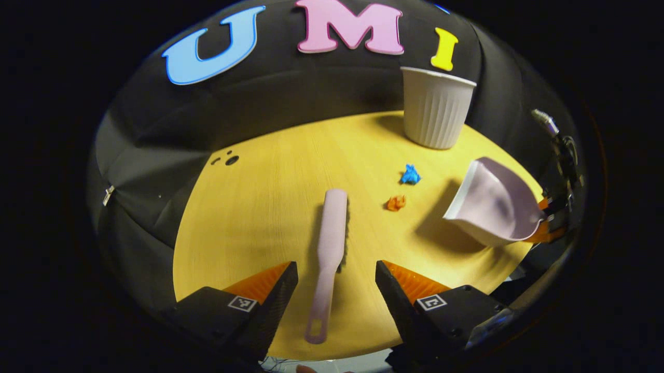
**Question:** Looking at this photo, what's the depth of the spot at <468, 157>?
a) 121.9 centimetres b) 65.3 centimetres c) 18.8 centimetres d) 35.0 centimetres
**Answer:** d

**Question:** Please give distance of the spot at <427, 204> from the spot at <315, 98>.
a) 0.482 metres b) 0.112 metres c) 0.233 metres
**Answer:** a

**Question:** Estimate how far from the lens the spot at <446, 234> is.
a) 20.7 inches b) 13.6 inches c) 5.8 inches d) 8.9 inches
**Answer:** d

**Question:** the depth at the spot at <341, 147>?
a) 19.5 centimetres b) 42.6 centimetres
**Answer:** b

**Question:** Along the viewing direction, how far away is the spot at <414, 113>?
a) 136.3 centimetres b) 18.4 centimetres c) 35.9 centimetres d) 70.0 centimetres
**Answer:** c

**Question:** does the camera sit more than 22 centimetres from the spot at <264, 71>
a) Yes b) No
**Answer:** a

